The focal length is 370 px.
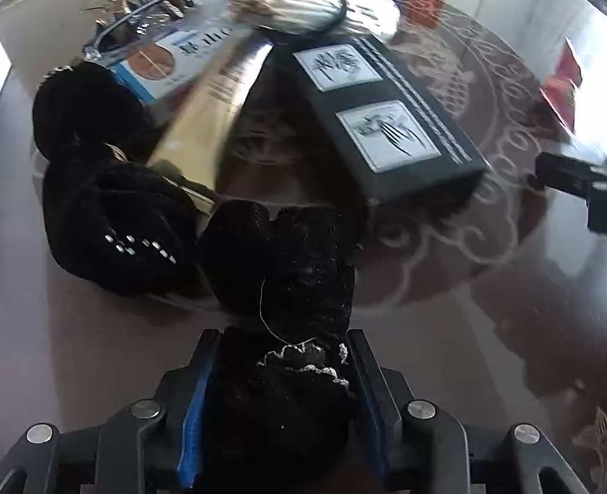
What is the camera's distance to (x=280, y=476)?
0.285ft

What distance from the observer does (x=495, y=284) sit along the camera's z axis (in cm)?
18.8

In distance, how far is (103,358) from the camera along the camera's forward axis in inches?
6.24

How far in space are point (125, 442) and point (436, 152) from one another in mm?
183

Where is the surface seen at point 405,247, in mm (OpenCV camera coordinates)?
(56, 0, 195)

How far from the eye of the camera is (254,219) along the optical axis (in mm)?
126

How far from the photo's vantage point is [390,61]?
0.704 ft

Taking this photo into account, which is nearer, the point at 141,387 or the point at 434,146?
the point at 141,387

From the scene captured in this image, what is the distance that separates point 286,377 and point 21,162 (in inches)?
10.12

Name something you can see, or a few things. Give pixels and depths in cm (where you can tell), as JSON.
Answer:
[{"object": "black knitted cloth", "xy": [289, 300], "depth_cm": 11.8}, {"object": "dark round table", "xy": [466, 312], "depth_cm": 18.0}, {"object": "black box", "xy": [384, 116], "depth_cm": 19.0}, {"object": "gold box", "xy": [212, 104]}]

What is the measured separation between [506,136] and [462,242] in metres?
0.114

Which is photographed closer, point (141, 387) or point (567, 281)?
point (141, 387)

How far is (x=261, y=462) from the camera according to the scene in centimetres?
8.6

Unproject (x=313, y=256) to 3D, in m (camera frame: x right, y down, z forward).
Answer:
(0.003, 0.003, 0.122)

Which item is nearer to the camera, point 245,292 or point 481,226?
point 245,292

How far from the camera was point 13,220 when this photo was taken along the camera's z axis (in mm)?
189

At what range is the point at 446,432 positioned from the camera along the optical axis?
0.070 metres

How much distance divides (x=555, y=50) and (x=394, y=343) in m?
0.435
